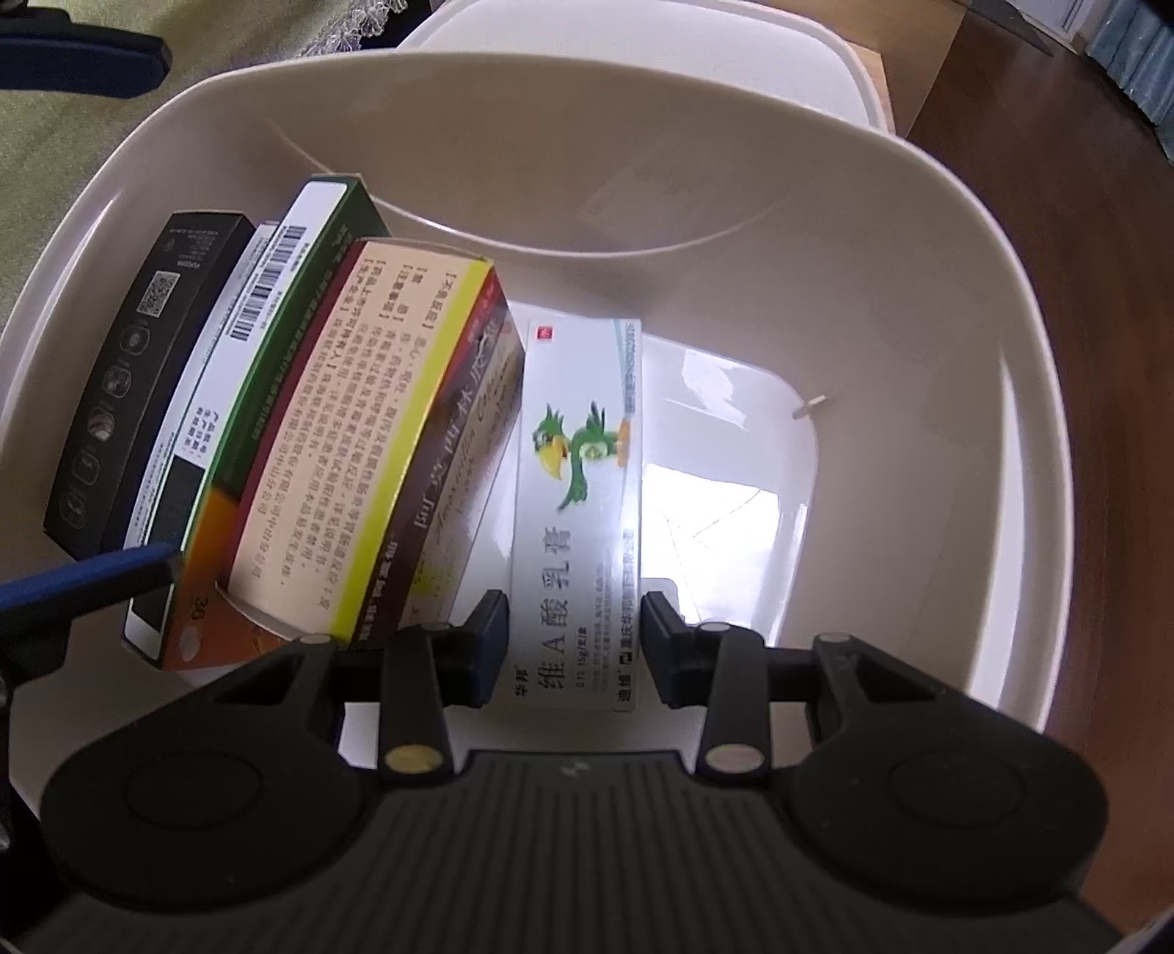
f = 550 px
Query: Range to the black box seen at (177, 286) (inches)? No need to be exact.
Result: 5in
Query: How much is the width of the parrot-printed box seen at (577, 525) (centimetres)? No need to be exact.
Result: 3cm
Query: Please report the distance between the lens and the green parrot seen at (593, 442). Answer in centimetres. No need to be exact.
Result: 15cm
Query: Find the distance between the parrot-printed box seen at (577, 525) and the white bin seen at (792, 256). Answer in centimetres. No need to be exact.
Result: 10cm
